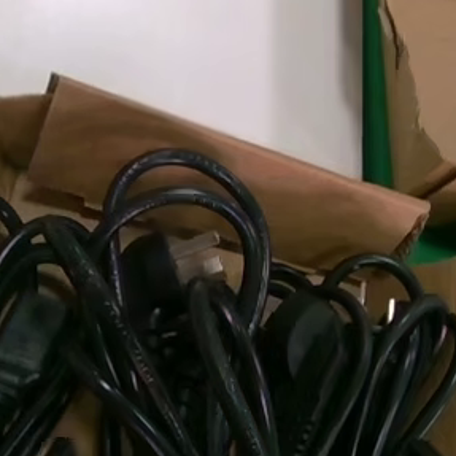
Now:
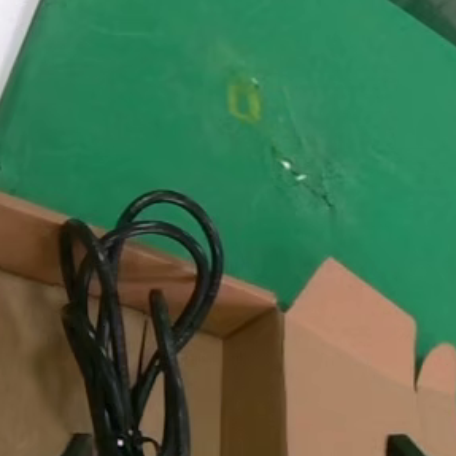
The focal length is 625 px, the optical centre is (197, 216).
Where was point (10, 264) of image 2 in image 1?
out of view
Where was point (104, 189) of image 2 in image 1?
out of view
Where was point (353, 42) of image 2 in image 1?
out of view
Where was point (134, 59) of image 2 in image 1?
out of view
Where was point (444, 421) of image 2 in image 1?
out of view
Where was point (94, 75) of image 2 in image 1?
out of view
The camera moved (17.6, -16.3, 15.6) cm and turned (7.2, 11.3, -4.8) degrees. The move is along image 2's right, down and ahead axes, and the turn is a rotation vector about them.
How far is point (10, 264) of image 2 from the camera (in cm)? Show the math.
Same point in image 1: out of view, so can't triangulate
Depth by eye ≈ 32.3 cm
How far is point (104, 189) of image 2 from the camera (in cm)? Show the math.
Same point in image 1: out of view, so can't triangulate
Depth by eye ≈ 39.1 cm
